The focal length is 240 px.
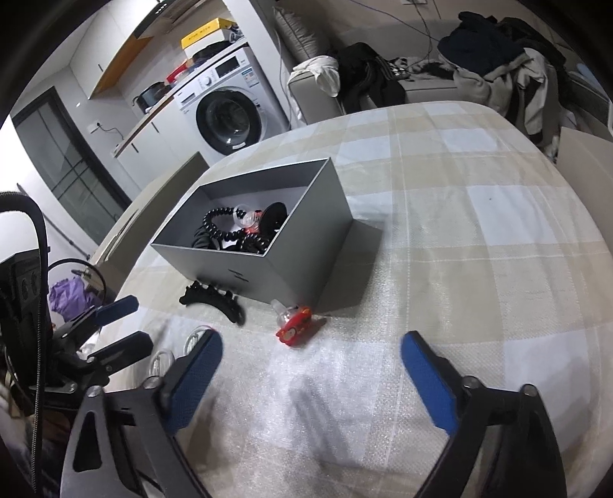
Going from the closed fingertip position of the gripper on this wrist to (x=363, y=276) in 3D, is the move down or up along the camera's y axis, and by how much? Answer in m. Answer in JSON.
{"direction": "up", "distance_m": 0.029}

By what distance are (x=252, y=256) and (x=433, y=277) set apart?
11.7 centimetres

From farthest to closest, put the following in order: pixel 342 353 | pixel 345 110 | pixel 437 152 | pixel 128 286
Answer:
pixel 345 110 → pixel 128 286 → pixel 437 152 → pixel 342 353

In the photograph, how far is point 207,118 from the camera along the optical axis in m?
1.171

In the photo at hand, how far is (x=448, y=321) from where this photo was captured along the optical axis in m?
0.124

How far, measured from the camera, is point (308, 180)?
0.627 ft

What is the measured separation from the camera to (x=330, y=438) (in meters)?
0.107

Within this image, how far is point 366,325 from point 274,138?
496 mm

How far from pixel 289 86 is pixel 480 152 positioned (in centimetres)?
97.6

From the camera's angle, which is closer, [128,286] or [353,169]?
[353,169]

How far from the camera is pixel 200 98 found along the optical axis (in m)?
1.043

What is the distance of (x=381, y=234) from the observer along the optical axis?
18.7 cm

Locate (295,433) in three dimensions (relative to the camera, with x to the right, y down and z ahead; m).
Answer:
(-0.011, 0.100, 0.115)

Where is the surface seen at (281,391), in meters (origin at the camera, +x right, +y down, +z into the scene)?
(-0.021, 0.081, 0.136)

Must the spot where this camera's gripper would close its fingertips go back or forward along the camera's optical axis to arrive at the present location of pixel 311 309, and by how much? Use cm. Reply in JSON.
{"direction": "forward", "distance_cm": 3.5}

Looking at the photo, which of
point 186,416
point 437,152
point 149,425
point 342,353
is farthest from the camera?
point 437,152

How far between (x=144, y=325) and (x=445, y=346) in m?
0.319

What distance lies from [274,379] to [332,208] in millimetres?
130

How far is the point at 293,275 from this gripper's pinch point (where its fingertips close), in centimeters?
3.6

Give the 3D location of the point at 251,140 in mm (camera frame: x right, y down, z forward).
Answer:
(-369, -744, 1226)

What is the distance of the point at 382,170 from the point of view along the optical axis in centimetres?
24.5

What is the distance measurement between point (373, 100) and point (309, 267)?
1.003m

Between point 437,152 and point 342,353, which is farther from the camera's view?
point 437,152

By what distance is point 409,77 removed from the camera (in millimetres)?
812

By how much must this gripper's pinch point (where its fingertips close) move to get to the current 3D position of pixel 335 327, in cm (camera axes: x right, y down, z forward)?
(1.4, 0.4, 2.3)

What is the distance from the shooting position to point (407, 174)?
224 millimetres

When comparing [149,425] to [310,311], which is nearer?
[149,425]
